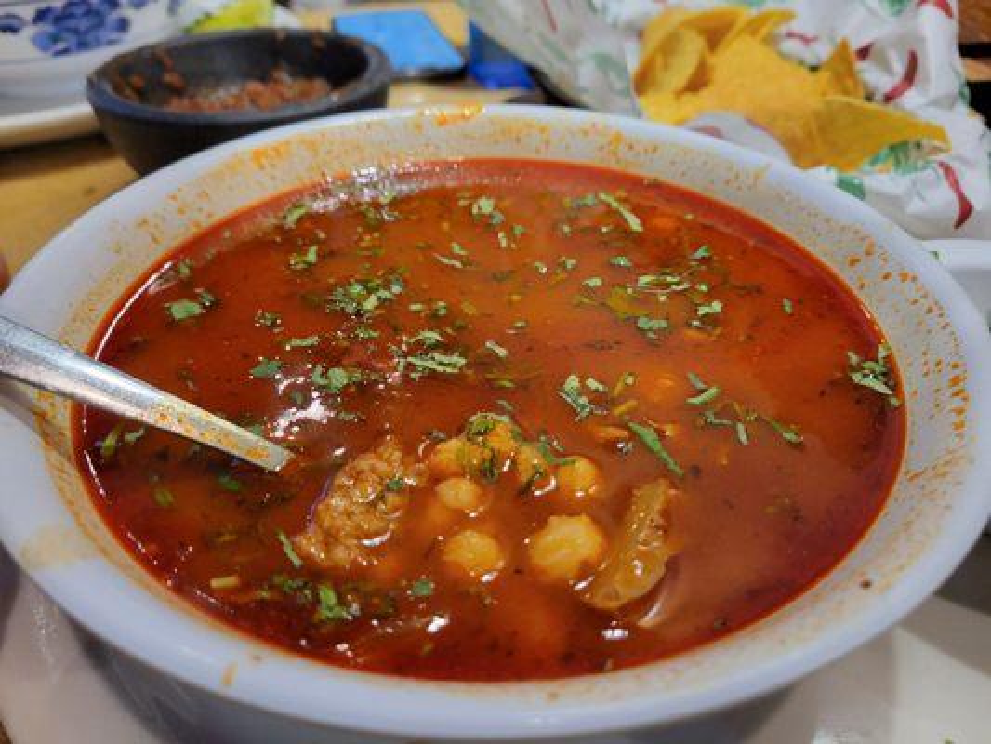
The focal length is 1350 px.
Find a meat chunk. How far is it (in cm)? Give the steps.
Pixel: (359, 508)
Opposite edges: (313, 562), (404, 456)
Size in the image = √((404 − 313)² + (562 − 456)²) = 140 px
Actual size ≈ 3.4 cm
Distance from the camera = focal length × actual size ÷ size in the image = 1350 × 3.4 ÷ 140 = 32.8 cm
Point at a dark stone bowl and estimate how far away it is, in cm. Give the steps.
Pixel: (220, 66)
Opposite edges: (97, 110), (387, 62)
Size in the image = √((387 − 97)² + (110 − 62)²) = 294 px
Actual size ≈ 10.7 cm
Distance from the camera = focal length × actual size ÷ size in the image = 1350 × 10.7 ÷ 294 = 49.1 cm
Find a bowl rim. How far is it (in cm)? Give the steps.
Pixel: (238, 118)
Opposite edges: (86, 92), (391, 69)
Size in the image = √((391 − 86)² + (92 − 69)²) = 306 px
Actual size ≈ 10.5 cm
Distance from the camera = focal length × actual size ÷ size in the image = 1350 × 10.5 ÷ 306 = 46.3 cm
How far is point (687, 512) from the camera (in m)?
0.326
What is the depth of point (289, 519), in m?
0.325
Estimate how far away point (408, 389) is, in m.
0.358
